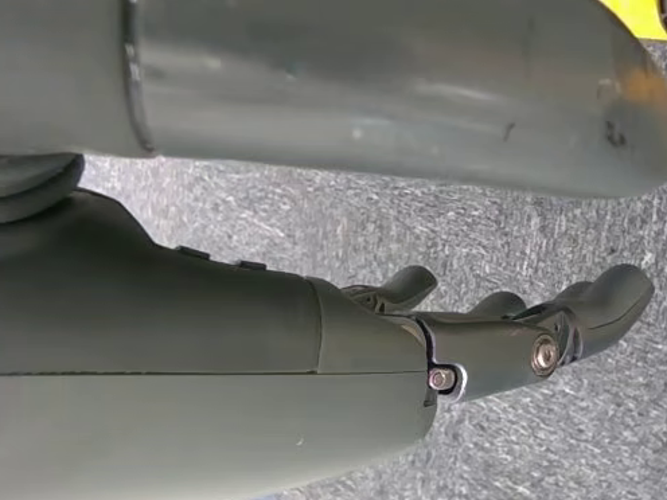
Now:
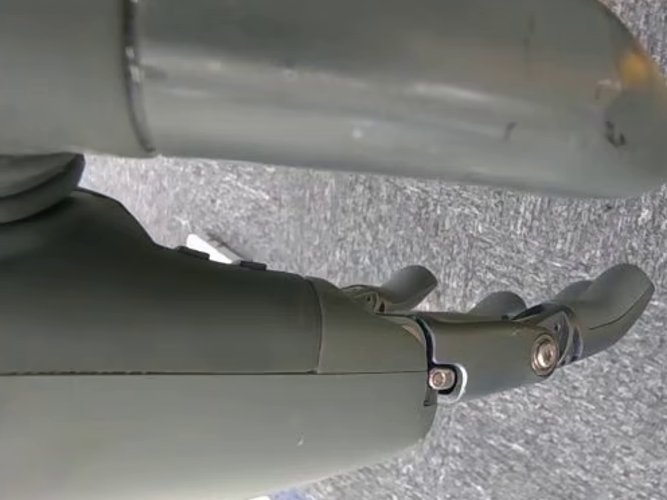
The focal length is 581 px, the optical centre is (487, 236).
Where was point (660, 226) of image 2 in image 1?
[664, 269]
